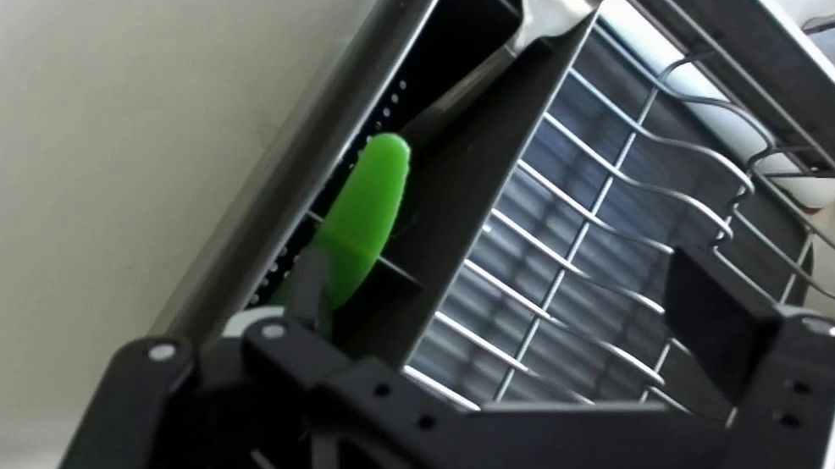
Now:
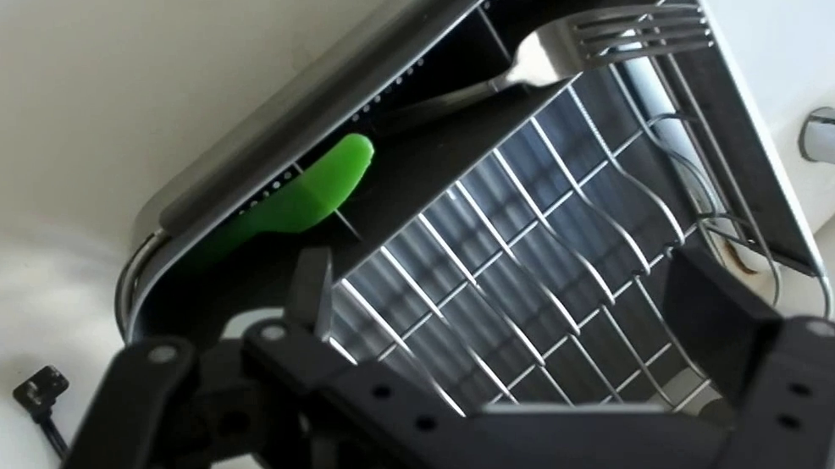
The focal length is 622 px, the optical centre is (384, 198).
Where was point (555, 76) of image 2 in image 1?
[578, 12]
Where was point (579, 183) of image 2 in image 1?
[615, 165]
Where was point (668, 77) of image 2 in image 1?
[663, 21]
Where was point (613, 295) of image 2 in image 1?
hidden
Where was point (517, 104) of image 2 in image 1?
[539, 71]
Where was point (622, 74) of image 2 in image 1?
[612, 35]
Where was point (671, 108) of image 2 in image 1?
[677, 54]
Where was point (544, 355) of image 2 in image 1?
[655, 371]
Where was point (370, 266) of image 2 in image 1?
[427, 341]
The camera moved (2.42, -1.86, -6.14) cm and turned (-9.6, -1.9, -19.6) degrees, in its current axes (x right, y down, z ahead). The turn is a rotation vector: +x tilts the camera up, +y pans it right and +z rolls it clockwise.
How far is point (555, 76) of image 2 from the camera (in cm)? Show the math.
In image 1: (578, 12)
Lens distortion: small
With the camera's turn undone = (578, 12) rotated by (9.6, 1.9, 19.6) degrees = (686, -22)
Shift in x = 686 − 555 = 131 px
Pixels from centre = 686 − 384 = 302 px
Depth = (focal length × move right − pixels from centre × move ahead) / shift = (622 × 2.42 − 302 × (-6.14)) / 131 = (1505.24 − (-1854.28)) / 131 = 3359.52 / 131 = 25.6 cm
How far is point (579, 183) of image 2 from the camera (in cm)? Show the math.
In image 1: (615, 165)
Lens distortion: small
With the camera's turn undone = (615, 165) rotated by (9.6, 1.9, 19.6) degrees = (657, 146)
Shift in x = 657 − 579 = 78 px
Pixels from centre = 657 − 384 = 273 px
Depth = (focal length × move right − pixels from centre × move ahead) / shift = (622 × 2.42 − 273 × (-6.14)) / 78 = (1505.24 − (-1676.22)) / 78 = 3181.46 / 78 = 40.8 cm
